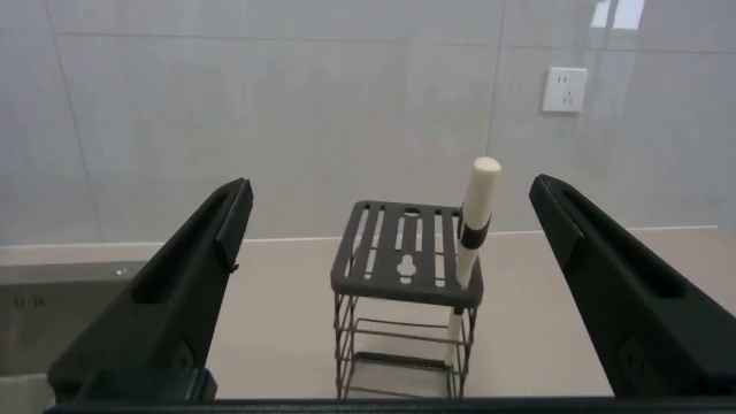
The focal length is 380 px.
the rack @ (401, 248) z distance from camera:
11.7 inches
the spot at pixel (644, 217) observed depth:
34.2 inches
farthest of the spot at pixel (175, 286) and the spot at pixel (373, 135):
The spot at pixel (373, 135)
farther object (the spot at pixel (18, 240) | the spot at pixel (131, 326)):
The spot at pixel (18, 240)
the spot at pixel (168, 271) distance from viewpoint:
3.5 inches
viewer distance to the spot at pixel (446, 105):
27.8 inches
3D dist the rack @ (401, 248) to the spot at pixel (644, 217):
33.3 inches
